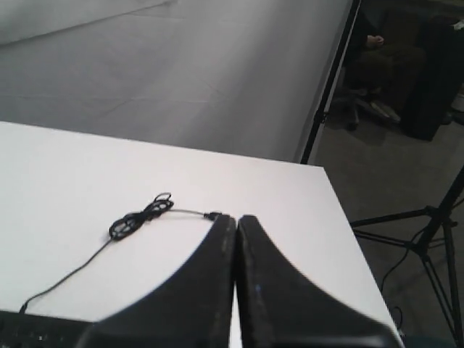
how much do we translate the arm in the plane at right angles to the fingers to target the keyboard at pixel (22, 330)
Use centimetres. That's 17.8 cm to the left and 16.9 cm down.
How far ahead of your fingertips is the keyboard, counting only the way the gripper faces (centimetres)? 13.7 cm forward.
